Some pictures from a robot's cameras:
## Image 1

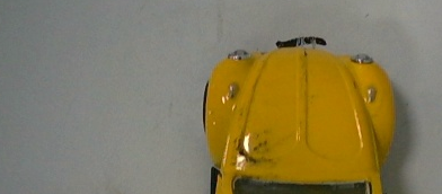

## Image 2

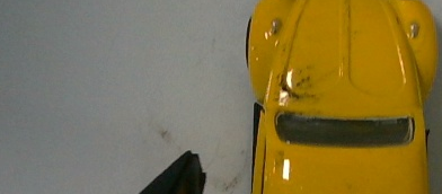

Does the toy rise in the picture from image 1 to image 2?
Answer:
Yes
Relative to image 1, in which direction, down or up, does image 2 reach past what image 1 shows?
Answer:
Down
